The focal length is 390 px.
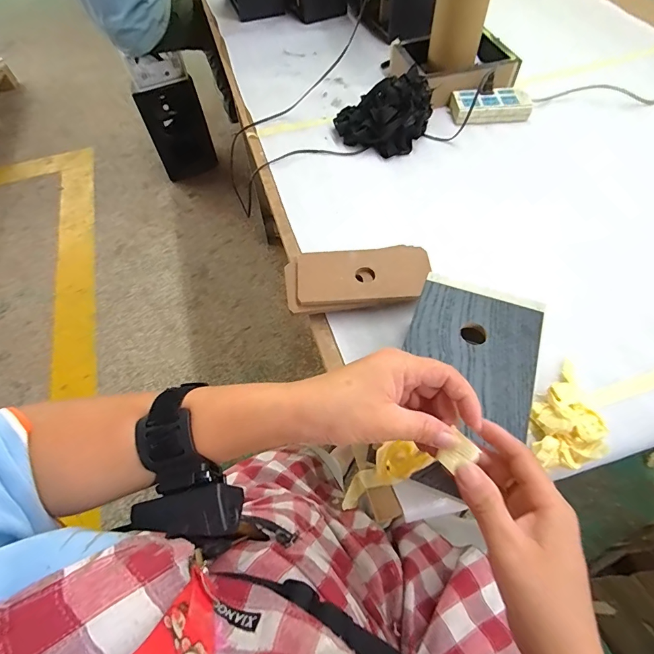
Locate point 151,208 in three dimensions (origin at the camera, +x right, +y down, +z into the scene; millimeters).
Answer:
(-780, -527, 1714)

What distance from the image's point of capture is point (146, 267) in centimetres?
156.7

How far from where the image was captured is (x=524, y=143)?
0.777 meters

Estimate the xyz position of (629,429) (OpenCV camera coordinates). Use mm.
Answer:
(362, 122, 460)

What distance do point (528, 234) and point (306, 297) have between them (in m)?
0.429

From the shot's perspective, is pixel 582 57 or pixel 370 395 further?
pixel 582 57

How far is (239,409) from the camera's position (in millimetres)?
252

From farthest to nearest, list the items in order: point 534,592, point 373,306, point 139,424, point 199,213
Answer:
1. point 199,213
2. point 373,306
3. point 139,424
4. point 534,592

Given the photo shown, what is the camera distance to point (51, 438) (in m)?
0.242

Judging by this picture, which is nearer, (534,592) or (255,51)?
(534,592)

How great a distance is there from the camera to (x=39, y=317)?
1.492 meters

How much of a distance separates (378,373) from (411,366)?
2.4 centimetres

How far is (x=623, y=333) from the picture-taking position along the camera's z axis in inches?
21.21

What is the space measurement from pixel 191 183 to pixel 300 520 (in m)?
1.795

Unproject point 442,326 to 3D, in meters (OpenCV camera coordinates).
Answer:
(0.126, 0.000, 0.420)

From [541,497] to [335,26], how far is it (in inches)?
50.24

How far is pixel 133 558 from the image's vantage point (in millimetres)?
206

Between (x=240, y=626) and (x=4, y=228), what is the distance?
2176 millimetres

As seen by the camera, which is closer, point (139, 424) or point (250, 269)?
point (139, 424)

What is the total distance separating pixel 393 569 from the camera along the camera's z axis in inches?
16.83

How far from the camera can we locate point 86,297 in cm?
153.2

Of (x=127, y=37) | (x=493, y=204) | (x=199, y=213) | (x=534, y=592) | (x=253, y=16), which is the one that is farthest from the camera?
(x=199, y=213)

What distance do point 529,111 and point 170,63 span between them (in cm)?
135.3
